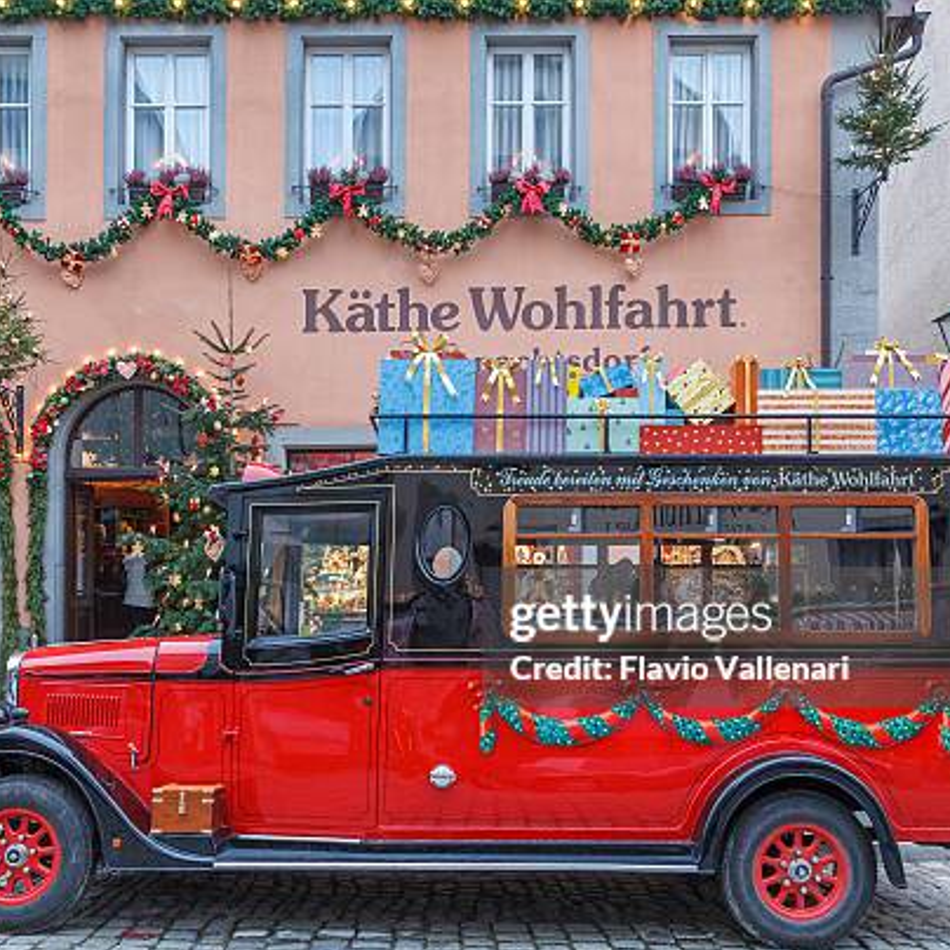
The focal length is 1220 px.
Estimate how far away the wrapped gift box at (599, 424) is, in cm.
632.4
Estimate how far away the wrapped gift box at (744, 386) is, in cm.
655.1
